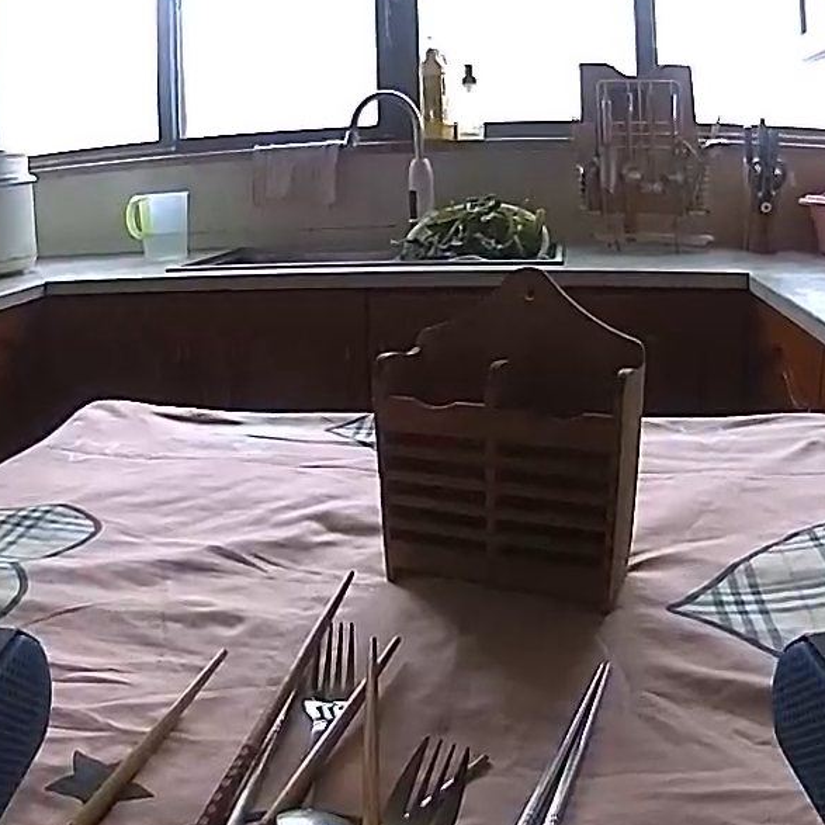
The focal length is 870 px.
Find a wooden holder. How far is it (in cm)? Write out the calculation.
Location: (509, 460)
Opposite edges: (490, 586), (518, 270)
Span in the image = √((518 − 490)² + (586 − 270)²) = 317 px
Physical span ≈ 19.2 cm
Depth = focal length × physical span / span in the image = 870 × 19.2 / 317 = 52.7 cm
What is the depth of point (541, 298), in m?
0.521
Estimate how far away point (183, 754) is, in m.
0.356
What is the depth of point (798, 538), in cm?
53.6
